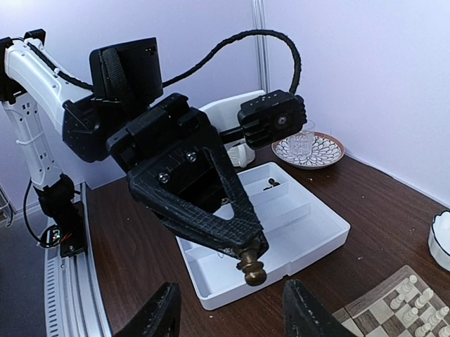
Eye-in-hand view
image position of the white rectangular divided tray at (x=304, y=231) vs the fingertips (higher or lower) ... higher
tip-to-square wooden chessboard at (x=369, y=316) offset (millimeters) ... right: 191; down: 198; forward: 78
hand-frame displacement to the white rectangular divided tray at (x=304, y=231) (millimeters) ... right: 141; down: 197; forward: 280
